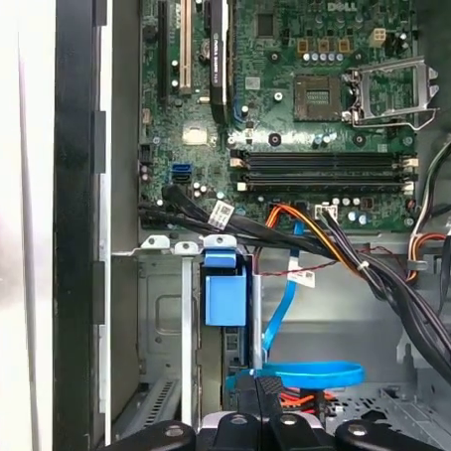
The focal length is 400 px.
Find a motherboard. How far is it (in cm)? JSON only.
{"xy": [271, 98], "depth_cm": 35.2}
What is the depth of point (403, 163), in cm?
33.4
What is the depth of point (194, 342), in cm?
21.3
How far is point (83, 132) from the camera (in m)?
0.19
